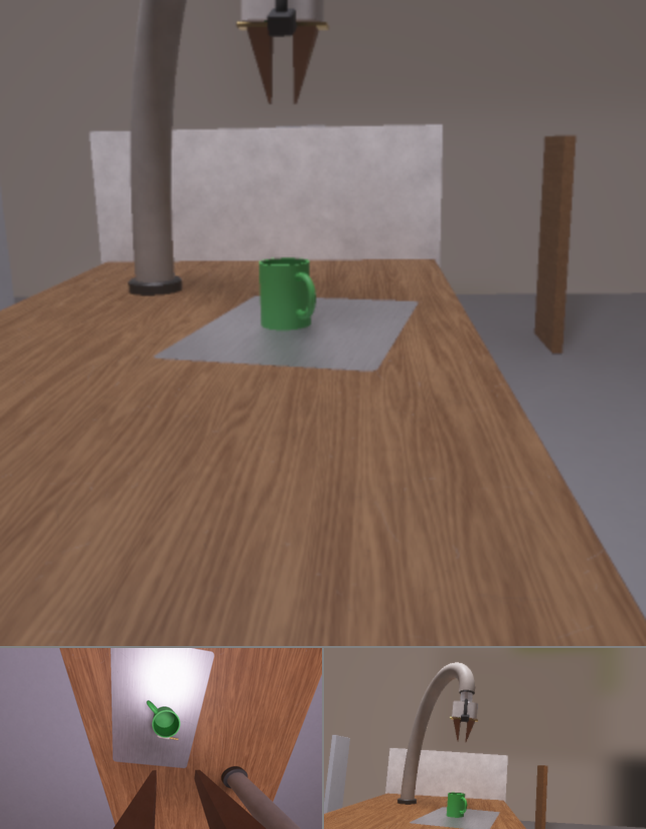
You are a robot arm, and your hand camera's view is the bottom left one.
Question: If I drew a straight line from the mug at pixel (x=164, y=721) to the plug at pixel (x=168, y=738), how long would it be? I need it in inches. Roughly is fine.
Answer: 2 inches

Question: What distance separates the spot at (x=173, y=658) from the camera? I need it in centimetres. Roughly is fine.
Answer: 31 centimetres

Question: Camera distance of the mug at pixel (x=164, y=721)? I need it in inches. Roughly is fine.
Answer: 14 inches

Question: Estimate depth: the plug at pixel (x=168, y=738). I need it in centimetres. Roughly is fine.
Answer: 38 centimetres

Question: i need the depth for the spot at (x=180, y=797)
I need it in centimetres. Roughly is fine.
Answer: 48 centimetres

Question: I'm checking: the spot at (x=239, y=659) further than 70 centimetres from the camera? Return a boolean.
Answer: False

